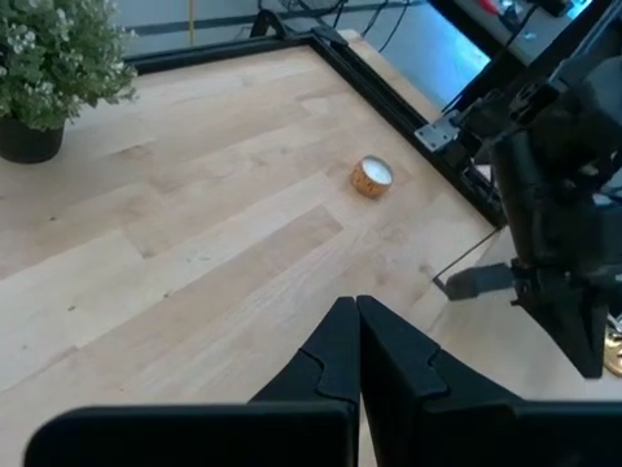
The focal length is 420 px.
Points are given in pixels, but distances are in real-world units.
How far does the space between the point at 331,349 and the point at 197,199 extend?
469 millimetres

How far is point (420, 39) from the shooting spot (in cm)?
308.5

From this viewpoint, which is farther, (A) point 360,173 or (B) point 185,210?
(A) point 360,173

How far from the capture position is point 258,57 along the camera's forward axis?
29.17 inches

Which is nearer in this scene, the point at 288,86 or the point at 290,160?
the point at 290,160

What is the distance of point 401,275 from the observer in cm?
58.7

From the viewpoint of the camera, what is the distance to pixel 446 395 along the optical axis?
59 mm

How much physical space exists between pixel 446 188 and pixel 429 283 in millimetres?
231

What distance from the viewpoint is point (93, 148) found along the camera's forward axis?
19.50 inches

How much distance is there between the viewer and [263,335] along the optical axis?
0.45 m

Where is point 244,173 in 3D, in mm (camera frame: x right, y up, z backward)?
(-91, 82, -574)

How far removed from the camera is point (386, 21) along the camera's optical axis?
123.91 inches

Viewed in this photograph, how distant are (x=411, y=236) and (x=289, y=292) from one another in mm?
241

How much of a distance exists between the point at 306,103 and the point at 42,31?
0.46 metres

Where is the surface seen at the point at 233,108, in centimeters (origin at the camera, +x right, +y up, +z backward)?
(-11.8, 19.1, -64.1)

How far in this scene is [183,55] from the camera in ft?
2.11

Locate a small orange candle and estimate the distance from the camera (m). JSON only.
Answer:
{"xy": [372, 178], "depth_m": 0.631}

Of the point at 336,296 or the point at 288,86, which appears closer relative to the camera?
the point at 336,296
